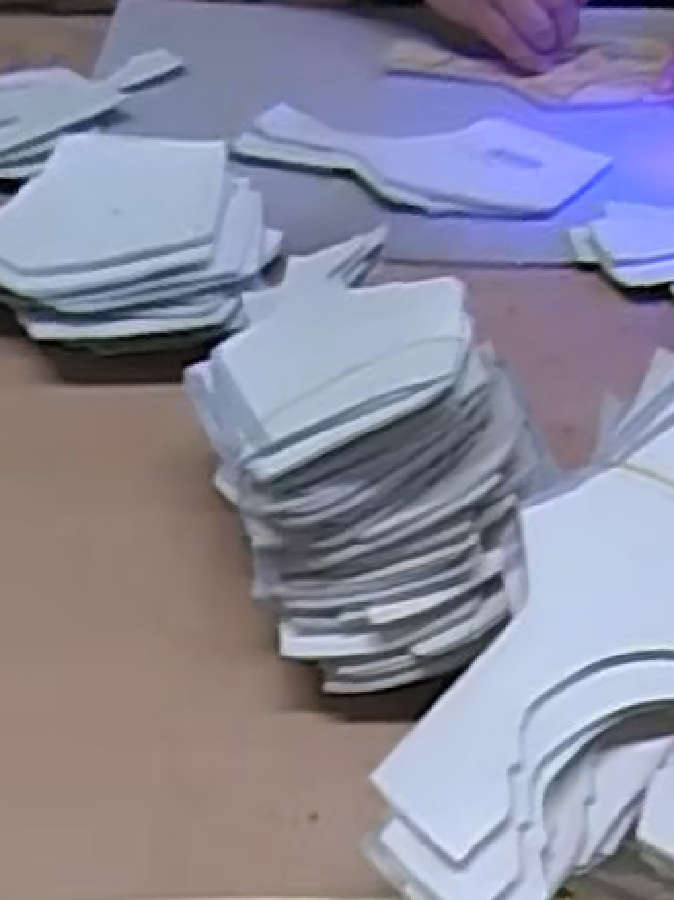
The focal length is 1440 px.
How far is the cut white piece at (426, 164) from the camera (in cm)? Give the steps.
Edges: (232, 152), (599, 177)
Real span ≈ 20.2 cm
Span in the image = √((599 − 232)² + (177 − 152)²) = 368 px
Distance from the camera = focal length × real span / span in the image = 1440 × 20.2 / 368 = 79.0 cm
